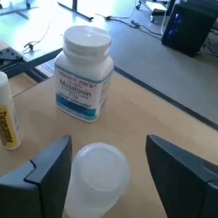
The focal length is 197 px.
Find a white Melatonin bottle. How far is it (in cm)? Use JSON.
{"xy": [84, 72], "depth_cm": 16.3}
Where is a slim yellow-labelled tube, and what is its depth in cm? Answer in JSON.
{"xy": [2, 115], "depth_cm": 14.2}
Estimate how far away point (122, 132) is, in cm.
19.8
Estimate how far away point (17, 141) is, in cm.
16.9
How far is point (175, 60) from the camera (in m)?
2.199
